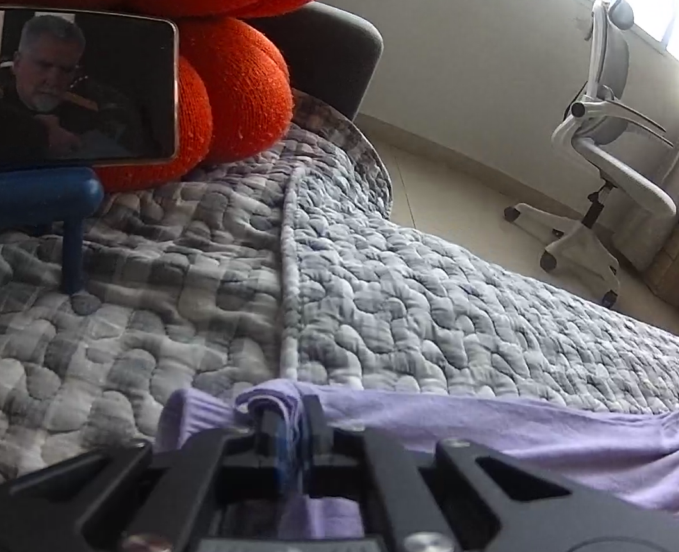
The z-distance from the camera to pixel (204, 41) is 12 inches.
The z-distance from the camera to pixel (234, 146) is 13 inches.
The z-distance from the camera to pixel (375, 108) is 79 inches.
